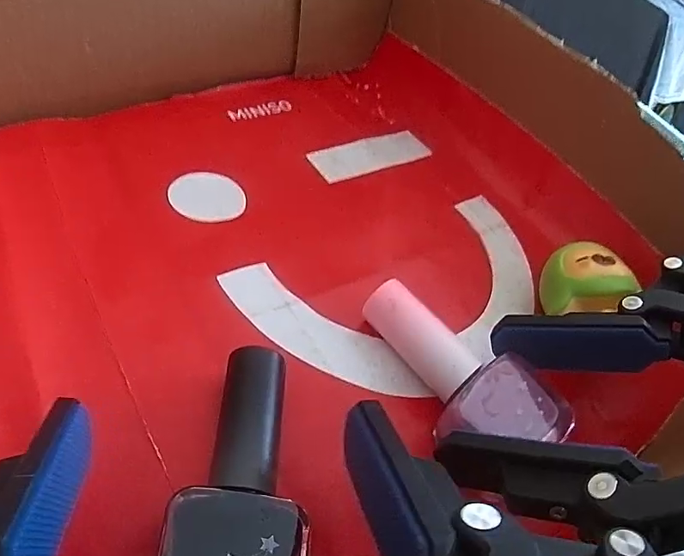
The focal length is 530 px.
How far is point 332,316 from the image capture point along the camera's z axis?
0.587ft

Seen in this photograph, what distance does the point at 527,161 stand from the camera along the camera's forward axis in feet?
0.809

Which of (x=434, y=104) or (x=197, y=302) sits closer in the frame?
(x=197, y=302)

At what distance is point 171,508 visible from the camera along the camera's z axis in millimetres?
107

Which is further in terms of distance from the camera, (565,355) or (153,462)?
(565,355)

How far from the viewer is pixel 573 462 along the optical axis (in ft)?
0.373

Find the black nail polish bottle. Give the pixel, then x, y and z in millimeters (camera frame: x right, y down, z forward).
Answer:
[233,552], at (-21, 60, 103)

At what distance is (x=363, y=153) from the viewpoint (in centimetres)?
25.2

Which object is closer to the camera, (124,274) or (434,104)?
(124,274)

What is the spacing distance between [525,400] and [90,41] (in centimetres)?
22.4

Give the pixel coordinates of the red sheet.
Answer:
(48, 329)

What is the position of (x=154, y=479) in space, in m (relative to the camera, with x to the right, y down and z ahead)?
(-0.047, 0.054, 0.127)

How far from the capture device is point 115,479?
0.124 meters

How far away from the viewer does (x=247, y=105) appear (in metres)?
0.258

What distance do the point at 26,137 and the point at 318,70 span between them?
0.540ft

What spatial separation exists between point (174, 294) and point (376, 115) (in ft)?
0.528

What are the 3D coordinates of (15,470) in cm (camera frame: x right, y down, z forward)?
(-5.7, 3.5, 7.7)

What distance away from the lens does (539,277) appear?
0.217 meters

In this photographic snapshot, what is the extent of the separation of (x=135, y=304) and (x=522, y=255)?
6.32 inches
